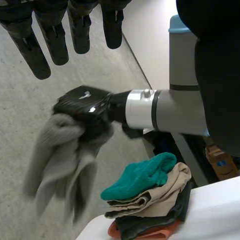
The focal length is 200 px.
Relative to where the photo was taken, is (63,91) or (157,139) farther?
(157,139)

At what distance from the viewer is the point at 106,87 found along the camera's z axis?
1.617 meters

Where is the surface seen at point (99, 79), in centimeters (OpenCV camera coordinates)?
(-16.2, -32.7, 157.8)

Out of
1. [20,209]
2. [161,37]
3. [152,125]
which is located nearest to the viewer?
[152,125]

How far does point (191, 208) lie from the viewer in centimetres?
58.0

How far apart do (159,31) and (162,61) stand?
13.27 inches

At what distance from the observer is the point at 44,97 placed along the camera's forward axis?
986 millimetres

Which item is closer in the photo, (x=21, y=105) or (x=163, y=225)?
(x=163, y=225)

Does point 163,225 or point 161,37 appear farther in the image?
point 161,37

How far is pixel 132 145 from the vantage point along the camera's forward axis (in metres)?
1.574

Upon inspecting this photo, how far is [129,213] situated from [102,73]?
132.0cm

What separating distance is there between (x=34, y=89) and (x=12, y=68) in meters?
0.130

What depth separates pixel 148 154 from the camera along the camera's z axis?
1.761 meters

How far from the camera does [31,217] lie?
26.64 inches

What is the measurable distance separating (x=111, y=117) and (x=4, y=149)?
0.566 meters

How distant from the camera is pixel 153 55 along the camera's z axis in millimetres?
2373

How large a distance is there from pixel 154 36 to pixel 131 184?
7.091ft

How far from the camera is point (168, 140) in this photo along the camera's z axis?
1875 millimetres

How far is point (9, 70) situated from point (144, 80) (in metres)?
2.035

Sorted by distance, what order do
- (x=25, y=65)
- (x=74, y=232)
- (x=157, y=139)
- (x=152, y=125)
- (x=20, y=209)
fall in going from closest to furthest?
(x=152, y=125) < (x=20, y=209) < (x=74, y=232) < (x=25, y=65) < (x=157, y=139)

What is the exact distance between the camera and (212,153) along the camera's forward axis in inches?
71.05

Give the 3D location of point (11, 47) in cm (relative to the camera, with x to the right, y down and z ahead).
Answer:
(-52.1, -34.9, 93.3)

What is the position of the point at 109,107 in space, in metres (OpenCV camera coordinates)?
(-0.017, -0.020, 0.316)
